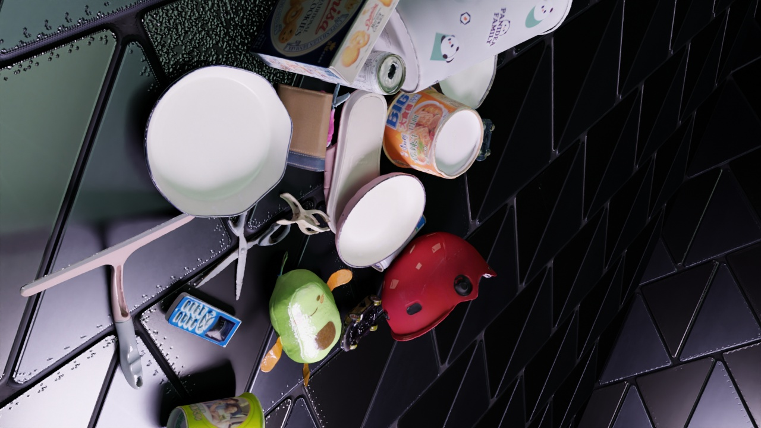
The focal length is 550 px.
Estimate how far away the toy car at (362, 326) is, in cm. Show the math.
Edge pixels: (340, 345), (382, 306)
Actual span parallel to the image plane ≈ 11.0 cm
Span in pixels = √((382 − 340)² + (345 − 306)²) = 57 px
Distance from the camera = focal length × actual span / span in pixels = 550 × 11.0 / 57 = 106.1 cm
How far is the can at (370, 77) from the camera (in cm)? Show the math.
Edge pixels: (324, 81), (405, 68)
Actual span parallel to the image plane ≈ 11.9 cm
Span in pixels = √((405 − 324)² + (81 − 68)²) = 82 px
Distance from the camera = focal length × actual span / span in pixels = 550 × 11.9 / 82 = 79.8 cm
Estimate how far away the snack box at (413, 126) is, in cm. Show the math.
Edge pixels: (429, 87), (429, 173)
Actual span parallel to the image plane ≈ 15.6 cm
Span in pixels = 173 − 87 = 86 px
Distance from the camera = focal length × actual span / span in pixels = 550 × 15.6 / 86 = 99.8 cm
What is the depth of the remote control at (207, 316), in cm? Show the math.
Edge pixels: (171, 304), (233, 336)
Actual span parallel to the image plane ≈ 10.4 cm
Span in pixels = √((233 − 171)² + (336 − 304)²) = 70 px
Distance from the camera = focal length × actual span / span in pixels = 550 × 10.4 / 70 = 81.7 cm
